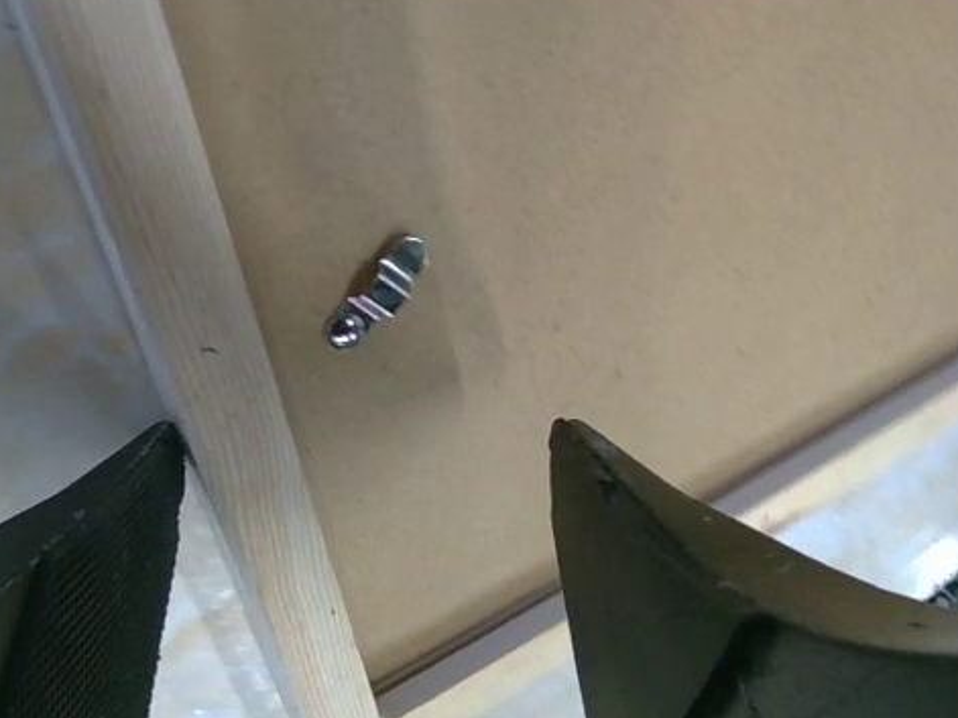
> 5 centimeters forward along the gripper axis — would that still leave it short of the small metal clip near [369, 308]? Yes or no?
no
